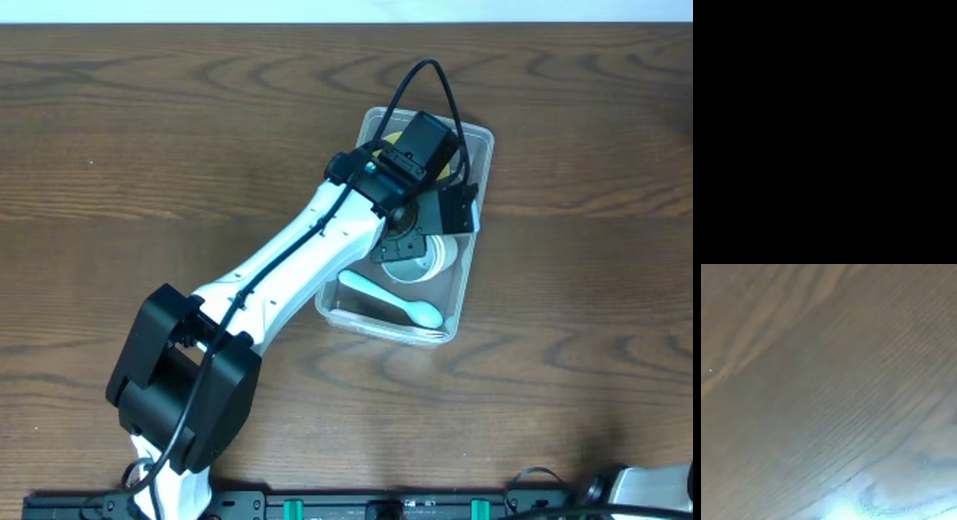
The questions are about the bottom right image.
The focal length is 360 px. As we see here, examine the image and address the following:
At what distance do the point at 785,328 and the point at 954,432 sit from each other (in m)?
0.20

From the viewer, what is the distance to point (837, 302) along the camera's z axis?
359mm

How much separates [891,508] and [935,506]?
0.04 m

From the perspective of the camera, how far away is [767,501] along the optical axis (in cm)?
39.8

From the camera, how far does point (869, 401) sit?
1.209ft

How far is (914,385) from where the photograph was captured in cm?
36.0

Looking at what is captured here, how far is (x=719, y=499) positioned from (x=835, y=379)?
19.2cm

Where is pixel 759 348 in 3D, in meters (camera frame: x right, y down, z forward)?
(-0.074, -0.047, 0.376)

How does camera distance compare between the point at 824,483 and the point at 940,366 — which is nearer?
the point at 940,366

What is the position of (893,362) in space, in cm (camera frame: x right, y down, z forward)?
(6.4, -3.0, 36.0)

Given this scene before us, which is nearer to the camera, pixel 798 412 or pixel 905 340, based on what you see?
pixel 905 340

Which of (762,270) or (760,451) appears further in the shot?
(760,451)

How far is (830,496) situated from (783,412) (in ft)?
0.33

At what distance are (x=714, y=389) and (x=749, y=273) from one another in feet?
0.44

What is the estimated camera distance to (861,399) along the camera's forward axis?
369 millimetres

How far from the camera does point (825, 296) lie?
1.181 feet

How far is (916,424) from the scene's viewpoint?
14.37 inches

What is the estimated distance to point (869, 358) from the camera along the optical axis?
14.27 inches

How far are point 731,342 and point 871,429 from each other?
0.576 ft

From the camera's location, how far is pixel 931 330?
35.1cm

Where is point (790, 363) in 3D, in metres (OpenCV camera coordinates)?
(-0.041, -0.031, 0.374)
